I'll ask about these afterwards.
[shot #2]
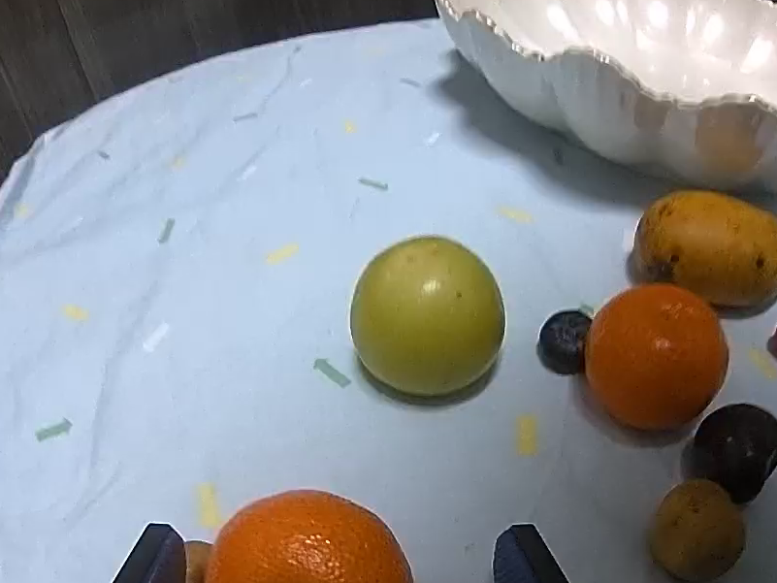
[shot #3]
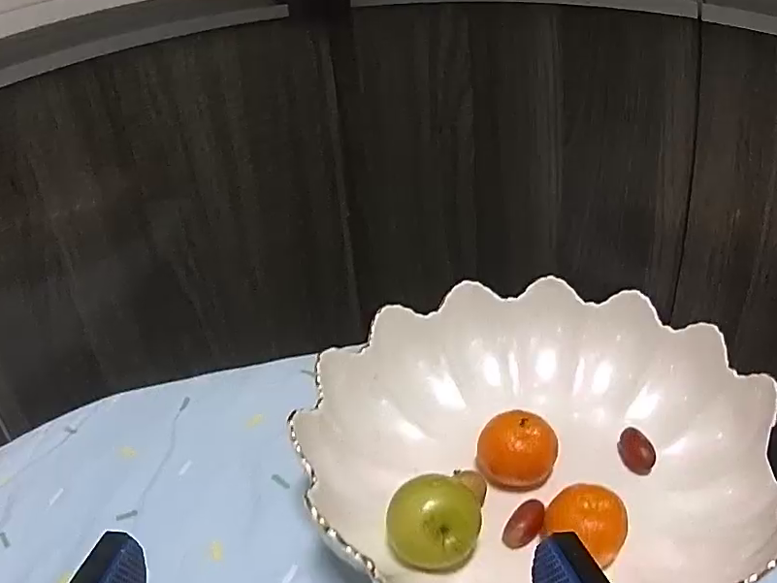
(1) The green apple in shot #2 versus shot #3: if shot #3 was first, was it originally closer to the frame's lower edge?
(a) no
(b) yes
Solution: b
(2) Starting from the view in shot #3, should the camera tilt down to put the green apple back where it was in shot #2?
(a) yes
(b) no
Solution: a
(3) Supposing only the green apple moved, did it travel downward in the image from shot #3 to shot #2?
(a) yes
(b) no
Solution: b
